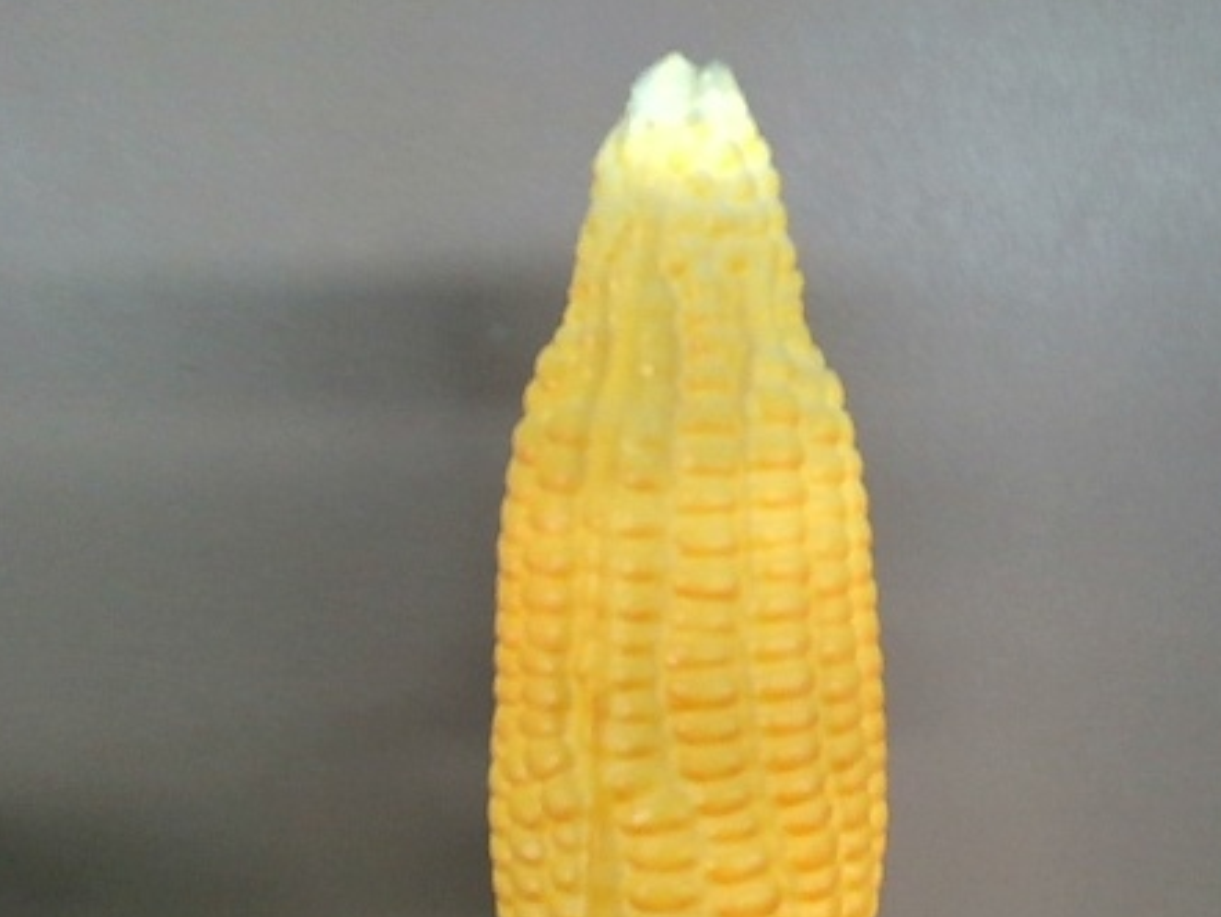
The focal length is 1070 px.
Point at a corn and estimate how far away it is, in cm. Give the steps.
Pixel: (689, 791)
Edges: (498, 635), (877, 635)
Apparent size = 877 − 498 = 379 px
True size ≈ 4.3 cm
Depth = focal length × true size / apparent size = 1070 × 4.3 / 379 = 12.1 cm
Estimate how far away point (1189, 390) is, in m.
0.260
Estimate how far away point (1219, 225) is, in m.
0.250
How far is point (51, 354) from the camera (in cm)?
26.7
